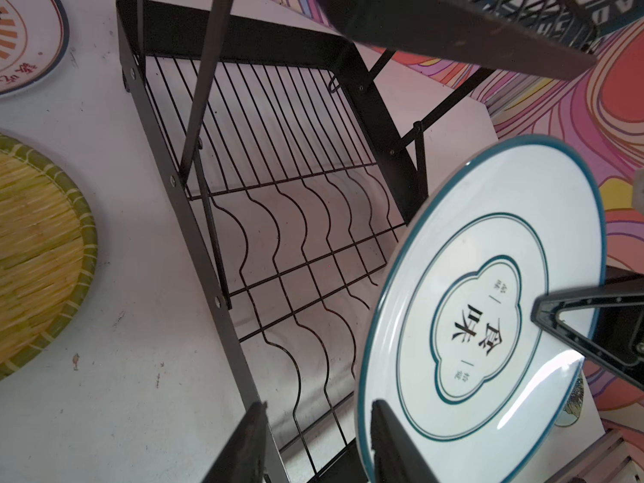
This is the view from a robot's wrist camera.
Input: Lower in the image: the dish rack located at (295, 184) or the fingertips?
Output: the fingertips
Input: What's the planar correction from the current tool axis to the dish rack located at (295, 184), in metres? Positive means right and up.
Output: -0.024, 0.004
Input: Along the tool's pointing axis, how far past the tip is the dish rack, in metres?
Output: 0.279
